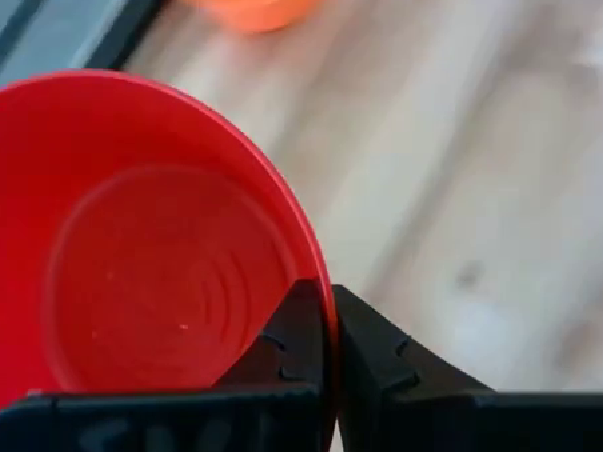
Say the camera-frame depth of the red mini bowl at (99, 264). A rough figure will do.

roughly 0.14 m

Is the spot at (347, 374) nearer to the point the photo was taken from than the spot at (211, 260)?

yes

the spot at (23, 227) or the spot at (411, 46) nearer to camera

the spot at (23, 227)

